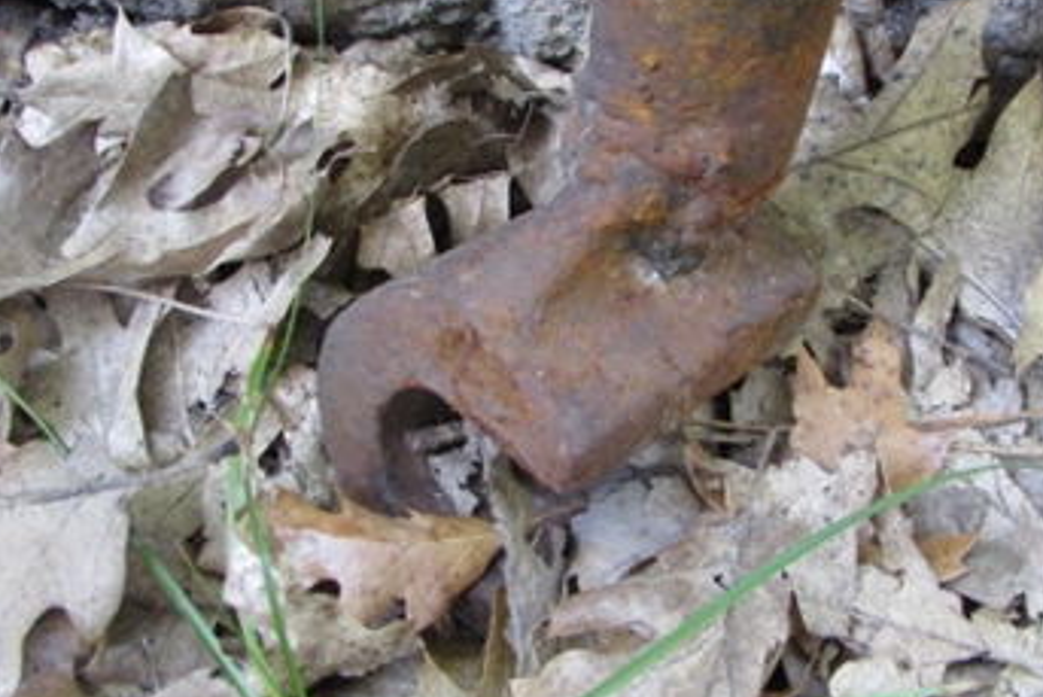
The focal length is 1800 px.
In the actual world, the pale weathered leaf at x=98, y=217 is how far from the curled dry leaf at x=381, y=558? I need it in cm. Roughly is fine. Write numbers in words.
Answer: Eight centimetres
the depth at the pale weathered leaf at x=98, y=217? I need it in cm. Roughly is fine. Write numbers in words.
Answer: Twenty-eight centimetres
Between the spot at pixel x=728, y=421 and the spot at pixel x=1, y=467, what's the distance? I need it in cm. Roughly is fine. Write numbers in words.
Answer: Eleven centimetres
